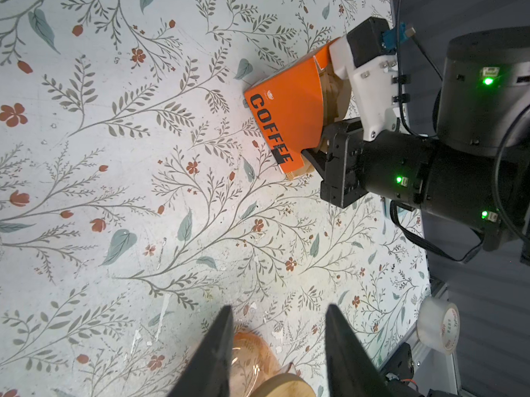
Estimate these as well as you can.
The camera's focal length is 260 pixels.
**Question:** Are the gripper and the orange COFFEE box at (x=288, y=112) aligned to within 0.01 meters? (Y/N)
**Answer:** N

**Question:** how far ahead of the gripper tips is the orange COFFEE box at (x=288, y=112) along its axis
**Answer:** 0.222 meters

